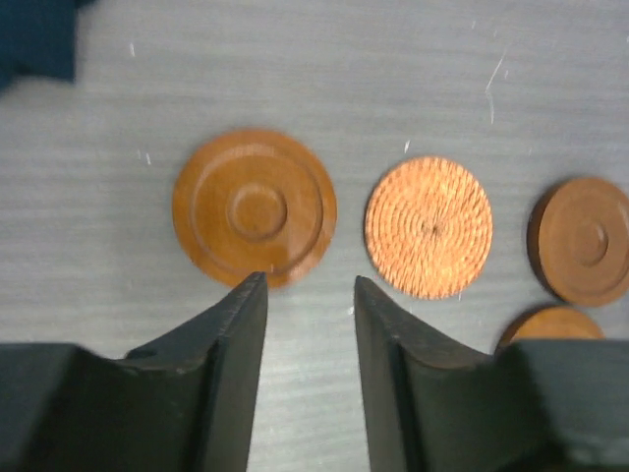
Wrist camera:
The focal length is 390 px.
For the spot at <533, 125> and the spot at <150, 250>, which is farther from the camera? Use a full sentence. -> Out of the spot at <533, 125> and the spot at <150, 250>, the one further from the camera is the spot at <533, 125>.
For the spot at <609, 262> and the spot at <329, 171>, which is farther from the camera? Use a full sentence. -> Out of the spot at <609, 262> and the spot at <329, 171>, the one further from the camera is the spot at <609, 262>.
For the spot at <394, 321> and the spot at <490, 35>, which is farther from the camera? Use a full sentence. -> Out of the spot at <394, 321> and the spot at <490, 35>, the one further from the camera is the spot at <490, 35>.
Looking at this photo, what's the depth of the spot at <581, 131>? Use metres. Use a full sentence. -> Along the camera's viewing axis, the spot at <581, 131> is 0.332 meters out.
